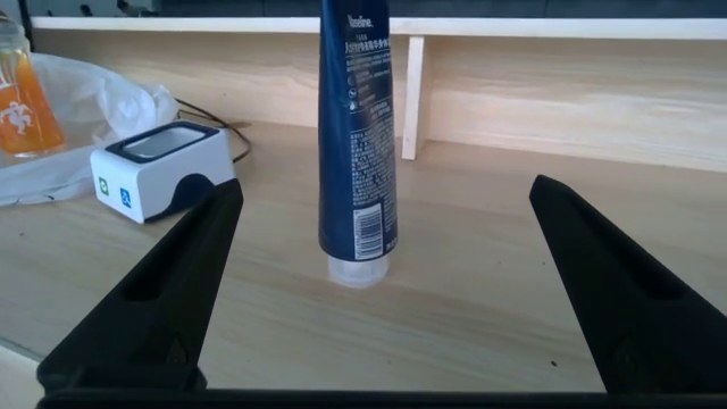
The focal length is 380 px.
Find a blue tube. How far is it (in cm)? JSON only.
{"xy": [357, 151], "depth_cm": 21.3}
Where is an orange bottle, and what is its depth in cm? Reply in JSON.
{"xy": [31, 134], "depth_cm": 48.6}
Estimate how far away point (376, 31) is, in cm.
19.6
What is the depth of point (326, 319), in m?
0.24
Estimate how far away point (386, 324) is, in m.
0.24
